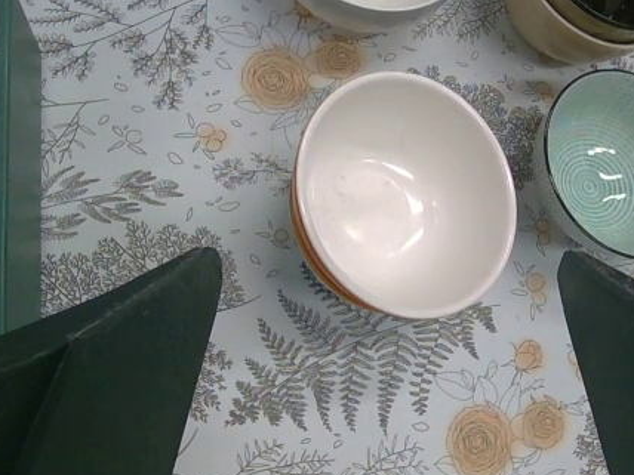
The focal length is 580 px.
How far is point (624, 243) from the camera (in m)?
0.335
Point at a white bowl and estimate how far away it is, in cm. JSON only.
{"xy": [400, 173], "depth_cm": 31.8}
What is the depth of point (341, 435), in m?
0.301
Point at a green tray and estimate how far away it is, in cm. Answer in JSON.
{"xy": [6, 246], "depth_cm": 20.6}
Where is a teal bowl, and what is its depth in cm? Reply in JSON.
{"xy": [621, 159], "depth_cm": 36.5}
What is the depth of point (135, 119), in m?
0.311
